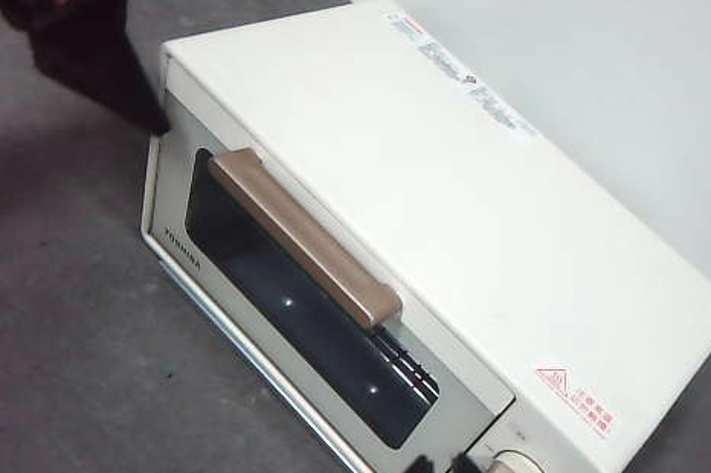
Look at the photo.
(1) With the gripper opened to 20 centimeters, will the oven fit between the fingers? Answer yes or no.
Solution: No
